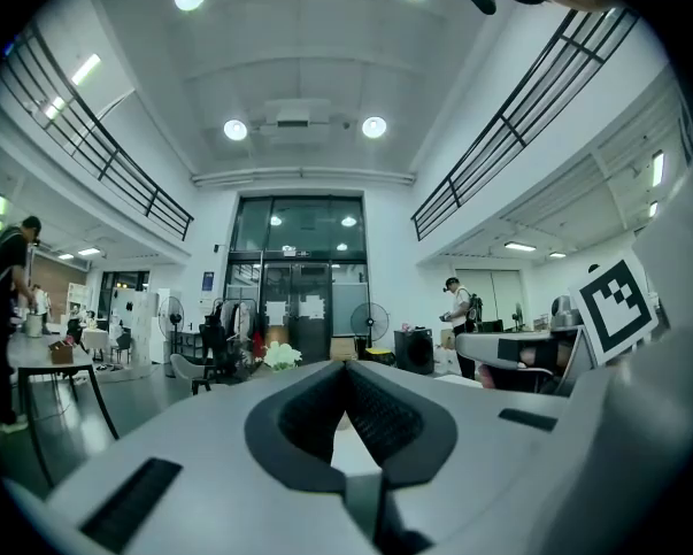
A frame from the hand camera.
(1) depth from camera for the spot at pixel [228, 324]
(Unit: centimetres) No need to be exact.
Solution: about 347 cm
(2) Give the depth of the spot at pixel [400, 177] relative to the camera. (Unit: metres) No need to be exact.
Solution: about 5.00 m
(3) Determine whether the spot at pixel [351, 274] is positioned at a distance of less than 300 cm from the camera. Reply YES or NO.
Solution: NO
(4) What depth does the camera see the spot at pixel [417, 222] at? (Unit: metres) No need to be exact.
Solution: about 4.90 m
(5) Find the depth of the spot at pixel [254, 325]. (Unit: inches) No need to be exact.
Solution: about 159 in
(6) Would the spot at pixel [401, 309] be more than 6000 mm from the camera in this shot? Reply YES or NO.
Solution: NO
